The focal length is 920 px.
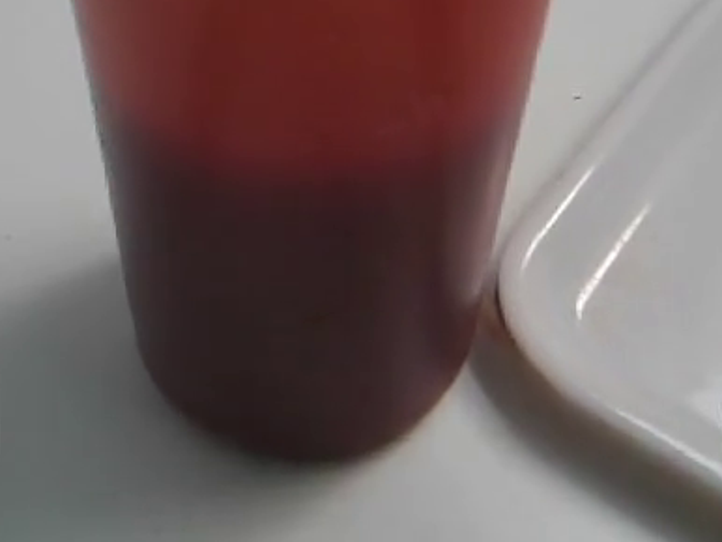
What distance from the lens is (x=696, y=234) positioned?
207 millimetres

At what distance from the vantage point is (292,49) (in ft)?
0.334

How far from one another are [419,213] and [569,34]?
0.153m

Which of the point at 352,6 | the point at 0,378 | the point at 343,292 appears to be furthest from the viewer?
the point at 0,378

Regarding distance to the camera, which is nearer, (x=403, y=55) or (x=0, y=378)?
(x=403, y=55)

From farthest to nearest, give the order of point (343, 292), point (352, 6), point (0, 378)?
point (0, 378) → point (343, 292) → point (352, 6)

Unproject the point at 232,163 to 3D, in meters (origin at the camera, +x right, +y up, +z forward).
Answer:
(-0.016, 0.014, 0.116)

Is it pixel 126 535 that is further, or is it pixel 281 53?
pixel 126 535

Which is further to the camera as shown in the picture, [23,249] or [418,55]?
[23,249]

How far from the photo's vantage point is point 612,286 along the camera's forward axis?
19.2 cm

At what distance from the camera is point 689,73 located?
0.249m

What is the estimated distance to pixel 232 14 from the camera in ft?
0.326

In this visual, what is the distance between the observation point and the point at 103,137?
5.33 inches

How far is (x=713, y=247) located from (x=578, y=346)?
0.147ft

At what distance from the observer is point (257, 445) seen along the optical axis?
0.163 m

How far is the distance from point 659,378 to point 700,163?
0.068 meters

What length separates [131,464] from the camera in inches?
6.40

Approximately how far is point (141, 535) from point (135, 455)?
0.015 meters

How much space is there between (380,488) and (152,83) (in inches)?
3.31

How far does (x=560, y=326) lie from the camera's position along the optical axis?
0.189m

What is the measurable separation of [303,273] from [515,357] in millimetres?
69

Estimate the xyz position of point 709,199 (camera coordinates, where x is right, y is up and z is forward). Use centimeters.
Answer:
(8.1, 1.7, 21.5)

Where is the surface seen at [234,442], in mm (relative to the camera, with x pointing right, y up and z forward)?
(-22, -30, 165)
